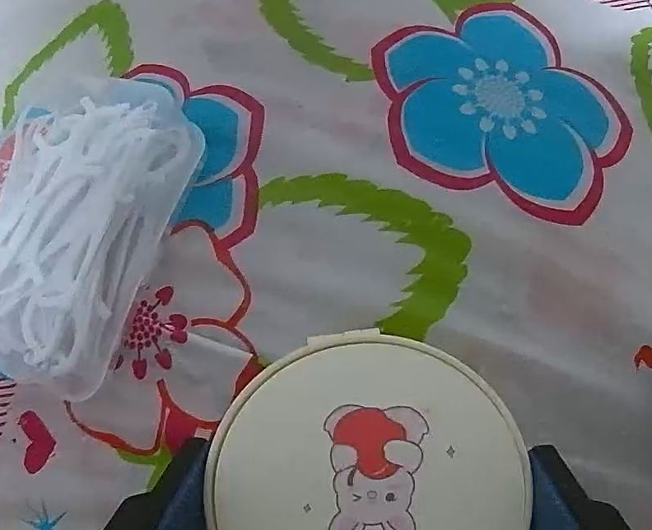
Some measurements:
Comparing the point at [639, 328] with the point at [588, 500], the nearer to the camera is the point at [588, 500].
Comparing the point at [493, 468] with the point at [379, 174], the nearer to the camera is the point at [493, 468].
Comparing the point at [207, 72] with the point at [165, 392], the nearer to the camera is the point at [165, 392].
The depth of the point at [631, 104] is 15 cm.
The Euclidean distance from the point at [588, 500] to the point at [639, 328] measures 6 cm.
The point at [207, 72] lies at a distance from the point at [379, 174] of about 7 cm.
